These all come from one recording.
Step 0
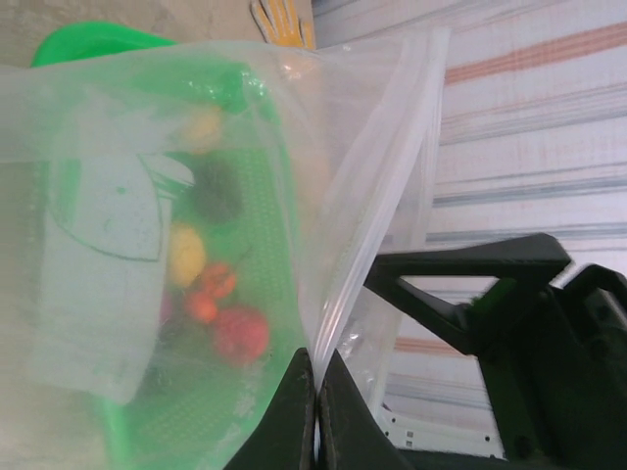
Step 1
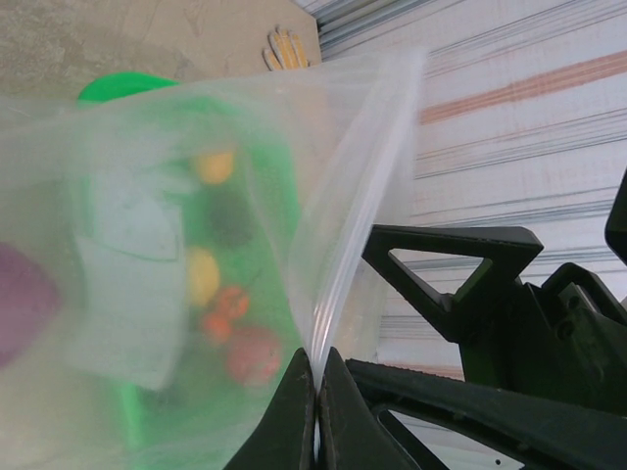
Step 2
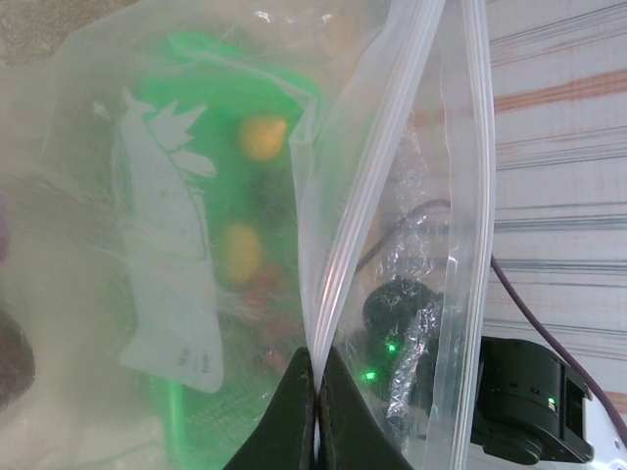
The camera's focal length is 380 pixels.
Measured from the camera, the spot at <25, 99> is twenty-nine centimetres away.
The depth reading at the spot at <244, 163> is thirty-seven centimetres.
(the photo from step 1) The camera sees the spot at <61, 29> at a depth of thirty-seven centimetres.
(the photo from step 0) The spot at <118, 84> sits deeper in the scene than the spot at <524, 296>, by eighteen centimetres.
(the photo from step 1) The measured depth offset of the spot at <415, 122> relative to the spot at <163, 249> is forty-two centimetres.
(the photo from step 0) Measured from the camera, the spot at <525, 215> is sixty-seven centimetres away.
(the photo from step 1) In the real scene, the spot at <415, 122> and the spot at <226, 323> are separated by fifty-eight centimetres, point to point.
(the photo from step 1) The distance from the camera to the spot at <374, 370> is eleven centimetres.
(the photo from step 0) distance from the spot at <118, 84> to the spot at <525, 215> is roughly sixty-five centimetres
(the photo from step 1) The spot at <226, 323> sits thirty-seven centimetres from the camera.
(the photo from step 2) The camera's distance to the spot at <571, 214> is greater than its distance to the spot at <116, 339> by thirty-three centimetres.
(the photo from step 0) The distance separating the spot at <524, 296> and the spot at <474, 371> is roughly seventy centimetres.
